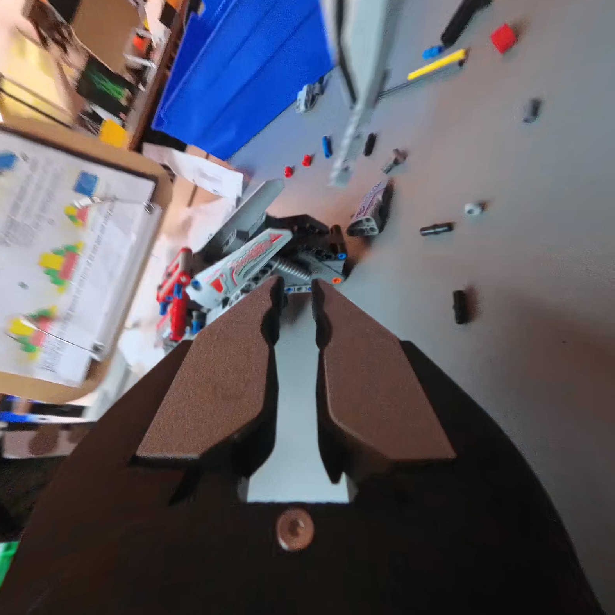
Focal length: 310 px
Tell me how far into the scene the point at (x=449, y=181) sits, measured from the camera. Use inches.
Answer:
7.2 inches
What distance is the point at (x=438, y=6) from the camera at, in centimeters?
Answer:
23.4 centimeters
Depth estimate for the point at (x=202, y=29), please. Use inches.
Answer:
18.6 inches
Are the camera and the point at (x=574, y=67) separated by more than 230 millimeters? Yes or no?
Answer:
no
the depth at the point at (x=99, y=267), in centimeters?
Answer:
39.5 centimeters
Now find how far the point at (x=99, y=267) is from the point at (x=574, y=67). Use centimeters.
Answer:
46.4 centimeters
